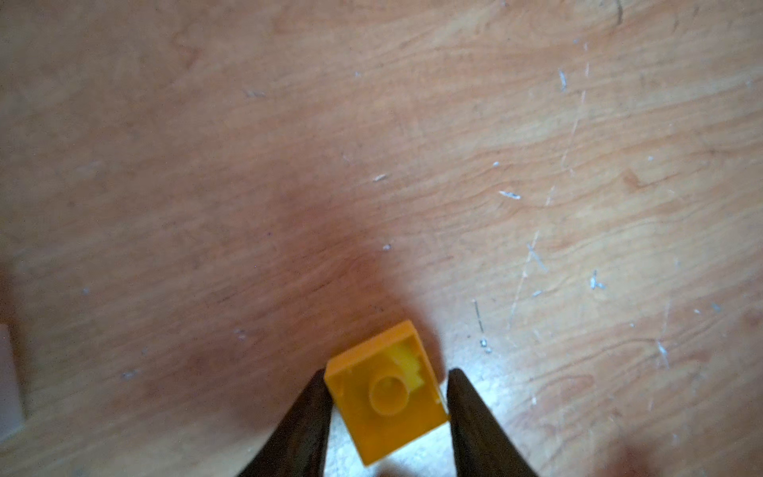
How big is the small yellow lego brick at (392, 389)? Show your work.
Physical size ~ 3.2 cm
Opposite edges: (341, 414), (433, 370)
Apparent size = sqrt((433 - 341)**2 + (414 - 370)**2) = 102 px
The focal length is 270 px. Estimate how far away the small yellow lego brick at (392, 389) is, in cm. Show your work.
Depth = focal length * physical size / apparent size = 270 * 3.2 / 102 = 8.5 cm
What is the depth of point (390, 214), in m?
0.097
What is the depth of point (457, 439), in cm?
8.4
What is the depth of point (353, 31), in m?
0.093
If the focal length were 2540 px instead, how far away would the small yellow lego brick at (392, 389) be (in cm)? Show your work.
Depth = focal length * physical size / apparent size = 2540 * 3.2 / 102 = 79.7 cm
